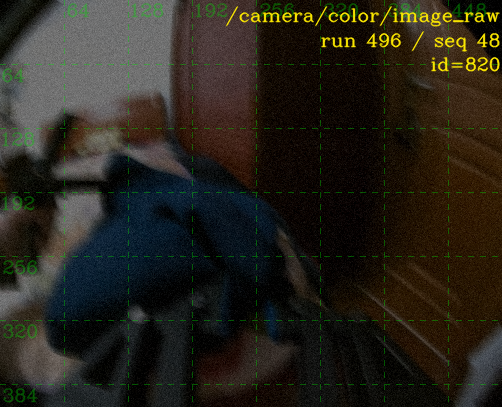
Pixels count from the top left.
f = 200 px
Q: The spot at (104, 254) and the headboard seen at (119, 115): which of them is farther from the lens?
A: I think the headboard seen at (119, 115).
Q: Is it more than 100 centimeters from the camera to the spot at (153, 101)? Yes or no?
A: yes
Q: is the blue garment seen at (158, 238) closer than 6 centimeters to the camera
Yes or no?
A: no
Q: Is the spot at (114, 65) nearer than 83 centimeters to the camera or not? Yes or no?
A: no
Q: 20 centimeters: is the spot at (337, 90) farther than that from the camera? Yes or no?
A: yes
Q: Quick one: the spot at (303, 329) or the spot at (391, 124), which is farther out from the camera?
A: The spot at (391, 124) lies farther out.
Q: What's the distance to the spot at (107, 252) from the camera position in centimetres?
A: Close to 9 centimeters.
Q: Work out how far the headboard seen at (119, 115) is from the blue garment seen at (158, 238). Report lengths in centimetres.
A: I'd say 202 centimeters.
